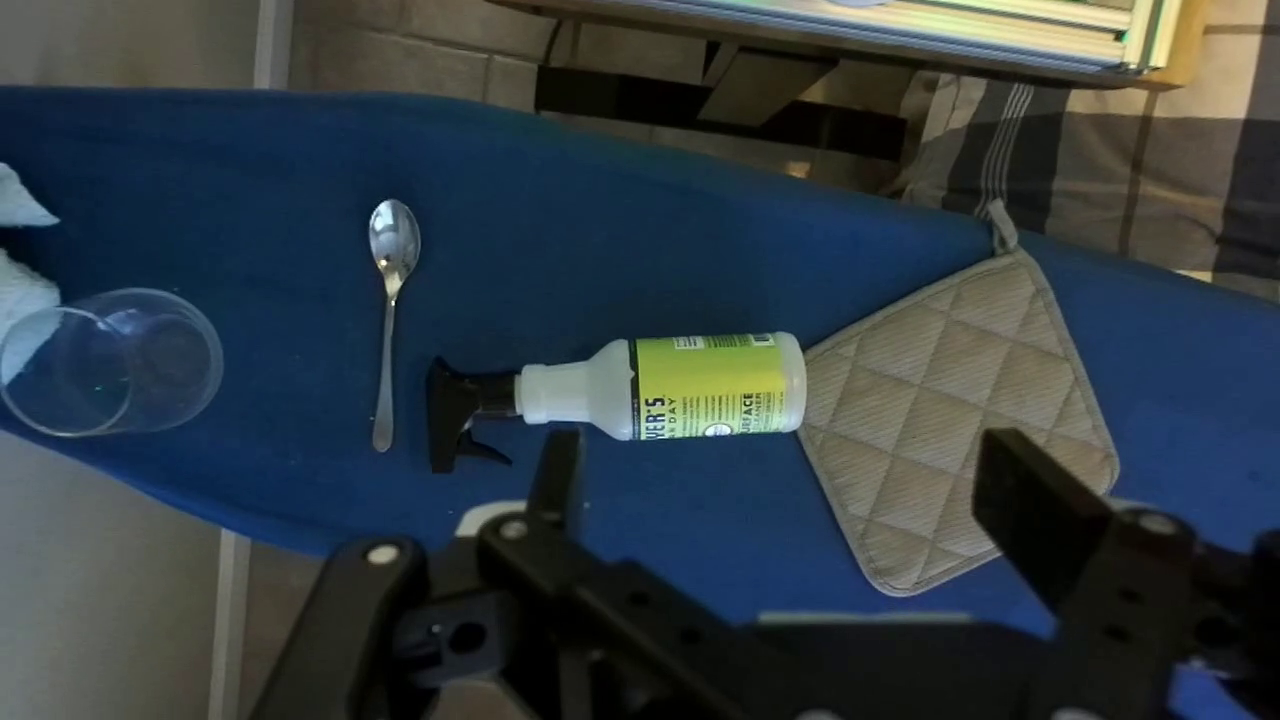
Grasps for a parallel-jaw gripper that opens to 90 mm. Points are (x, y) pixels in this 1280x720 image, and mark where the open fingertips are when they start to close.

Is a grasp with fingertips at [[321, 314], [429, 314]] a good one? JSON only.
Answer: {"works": false, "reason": "off_balance"}

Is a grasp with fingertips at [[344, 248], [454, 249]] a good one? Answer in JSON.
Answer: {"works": true}

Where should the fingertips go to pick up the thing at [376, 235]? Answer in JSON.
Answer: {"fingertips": [[361, 262], [436, 264]]}

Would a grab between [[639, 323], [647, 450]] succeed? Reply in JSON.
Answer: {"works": true}

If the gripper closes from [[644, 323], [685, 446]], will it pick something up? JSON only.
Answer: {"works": true}

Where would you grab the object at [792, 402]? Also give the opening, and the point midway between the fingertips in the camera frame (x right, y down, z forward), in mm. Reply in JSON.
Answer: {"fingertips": [[597, 439], [628, 328]], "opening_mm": 78, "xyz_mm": [-21, 13, 492]}

